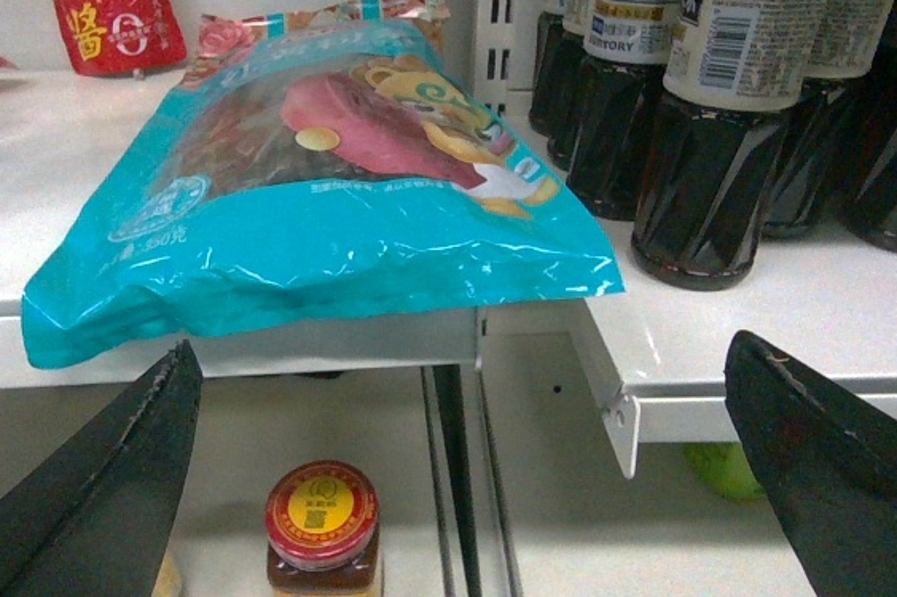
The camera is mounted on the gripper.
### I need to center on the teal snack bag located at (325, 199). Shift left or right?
left

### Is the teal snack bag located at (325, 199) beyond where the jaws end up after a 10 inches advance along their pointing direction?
nope

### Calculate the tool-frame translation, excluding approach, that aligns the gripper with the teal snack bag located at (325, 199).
1.4 inches to the left; 1.7 inches down

